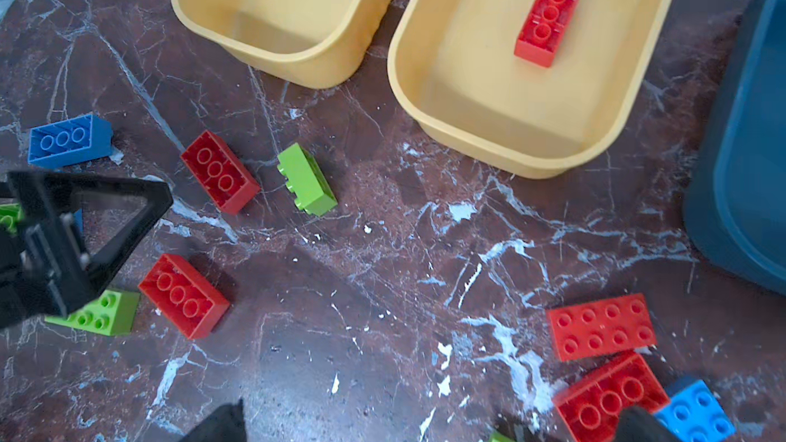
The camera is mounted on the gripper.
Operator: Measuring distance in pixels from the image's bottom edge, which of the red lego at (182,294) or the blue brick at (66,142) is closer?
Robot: the red lego
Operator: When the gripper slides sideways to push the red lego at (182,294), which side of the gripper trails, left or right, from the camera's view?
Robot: right
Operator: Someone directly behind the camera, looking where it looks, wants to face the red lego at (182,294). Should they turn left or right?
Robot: left
